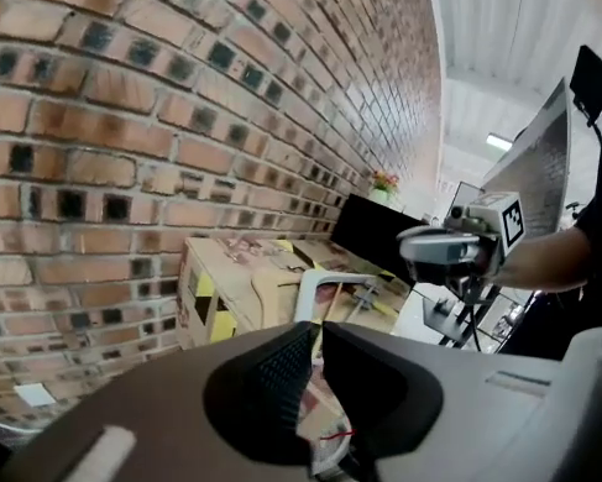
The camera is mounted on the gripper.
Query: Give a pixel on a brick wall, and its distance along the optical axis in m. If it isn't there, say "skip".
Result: (x=173, y=100), 0.22 m
